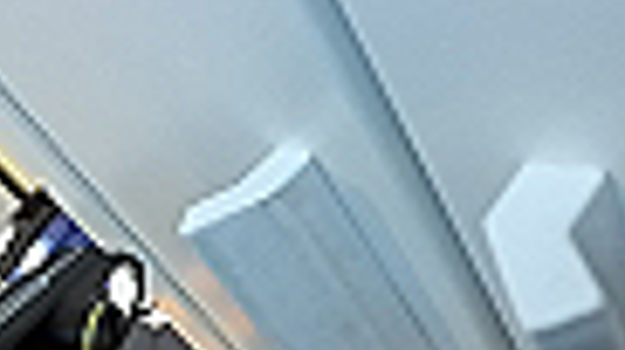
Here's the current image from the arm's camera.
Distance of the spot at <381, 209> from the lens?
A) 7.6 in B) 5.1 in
B
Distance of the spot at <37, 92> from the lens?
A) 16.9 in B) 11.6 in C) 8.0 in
B
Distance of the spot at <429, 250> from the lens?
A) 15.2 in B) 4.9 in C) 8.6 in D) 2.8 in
B
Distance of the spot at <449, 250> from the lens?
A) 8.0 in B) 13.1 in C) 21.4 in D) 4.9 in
D
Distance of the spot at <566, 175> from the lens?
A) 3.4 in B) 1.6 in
A
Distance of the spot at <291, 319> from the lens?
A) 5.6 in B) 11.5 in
A
